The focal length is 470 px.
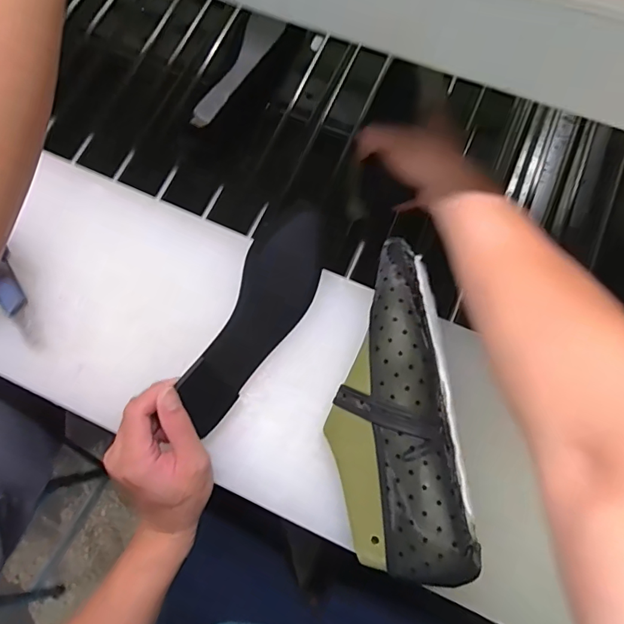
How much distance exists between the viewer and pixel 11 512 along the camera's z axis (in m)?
0.574

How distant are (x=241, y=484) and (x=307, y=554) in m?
0.285

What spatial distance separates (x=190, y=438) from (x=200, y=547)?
1.066 feet

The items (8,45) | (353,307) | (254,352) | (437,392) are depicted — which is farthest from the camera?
(353,307)

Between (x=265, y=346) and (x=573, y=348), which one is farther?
(x=265, y=346)

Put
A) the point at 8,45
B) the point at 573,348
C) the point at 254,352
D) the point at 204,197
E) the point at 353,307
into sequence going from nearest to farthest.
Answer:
the point at 8,45 → the point at 573,348 → the point at 254,352 → the point at 353,307 → the point at 204,197

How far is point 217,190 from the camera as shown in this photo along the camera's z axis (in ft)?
1.925

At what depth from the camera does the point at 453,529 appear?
35.3 centimetres

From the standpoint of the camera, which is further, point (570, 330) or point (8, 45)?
point (570, 330)

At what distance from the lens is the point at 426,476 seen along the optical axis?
0.369 meters

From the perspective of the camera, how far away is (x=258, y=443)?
0.441 metres

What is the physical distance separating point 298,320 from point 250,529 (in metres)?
0.347

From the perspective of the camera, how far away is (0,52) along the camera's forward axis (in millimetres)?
208

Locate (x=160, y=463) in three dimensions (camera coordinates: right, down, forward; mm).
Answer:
(-125, 125, 371)

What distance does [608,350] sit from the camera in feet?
0.932

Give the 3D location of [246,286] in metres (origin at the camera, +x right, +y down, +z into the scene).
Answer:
(-0.065, -0.023, 0.446)

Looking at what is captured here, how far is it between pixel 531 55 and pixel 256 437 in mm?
364

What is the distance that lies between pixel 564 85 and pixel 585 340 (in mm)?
169

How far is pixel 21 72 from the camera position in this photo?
0.216 meters

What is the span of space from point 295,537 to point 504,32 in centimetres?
61.2

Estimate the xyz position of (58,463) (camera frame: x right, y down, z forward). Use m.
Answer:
(-0.587, 0.351, 1.013)

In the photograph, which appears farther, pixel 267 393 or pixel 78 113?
pixel 78 113

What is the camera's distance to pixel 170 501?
376 millimetres
